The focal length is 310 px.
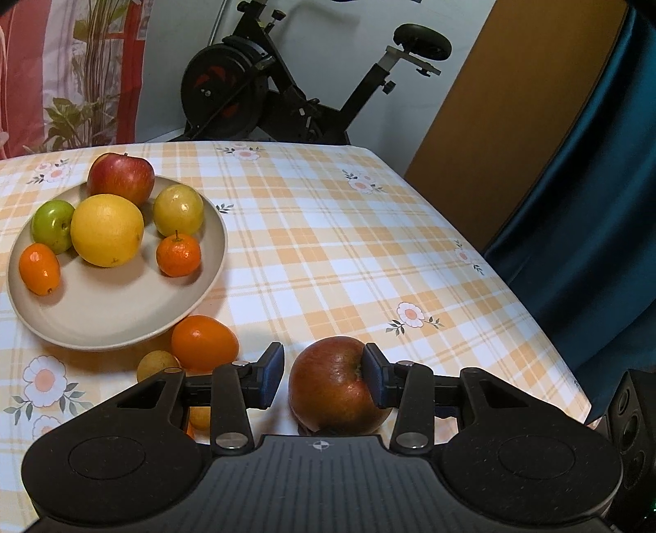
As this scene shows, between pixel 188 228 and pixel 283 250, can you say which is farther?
pixel 283 250

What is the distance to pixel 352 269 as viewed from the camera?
30.1 centimetres

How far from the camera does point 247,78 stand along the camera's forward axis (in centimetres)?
99.9

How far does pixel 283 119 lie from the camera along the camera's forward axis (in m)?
1.10

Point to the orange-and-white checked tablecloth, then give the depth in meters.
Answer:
(369, 254), 0.327 meters

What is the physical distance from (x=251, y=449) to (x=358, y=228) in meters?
0.32

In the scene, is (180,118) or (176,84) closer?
(176,84)

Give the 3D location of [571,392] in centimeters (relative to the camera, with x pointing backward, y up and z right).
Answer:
(-27.8, -14.9, 32.8)

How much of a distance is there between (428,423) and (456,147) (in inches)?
30.57

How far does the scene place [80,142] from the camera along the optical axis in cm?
59.0

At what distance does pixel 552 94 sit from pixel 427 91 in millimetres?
695

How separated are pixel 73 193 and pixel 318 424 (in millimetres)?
295

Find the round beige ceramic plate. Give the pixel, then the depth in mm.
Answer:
(111,312), 185 mm

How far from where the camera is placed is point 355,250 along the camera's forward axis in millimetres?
326

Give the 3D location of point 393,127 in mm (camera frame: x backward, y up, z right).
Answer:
(-1218, 664, 324)

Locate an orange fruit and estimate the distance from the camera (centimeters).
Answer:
(204, 342), 17.2 centimeters

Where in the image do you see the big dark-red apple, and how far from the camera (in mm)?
(334, 388), 147 mm

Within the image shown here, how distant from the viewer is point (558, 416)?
0.06 metres

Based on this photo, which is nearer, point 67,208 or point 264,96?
point 67,208

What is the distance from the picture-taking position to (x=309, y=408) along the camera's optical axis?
0.488ft

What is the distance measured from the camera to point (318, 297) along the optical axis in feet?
0.87
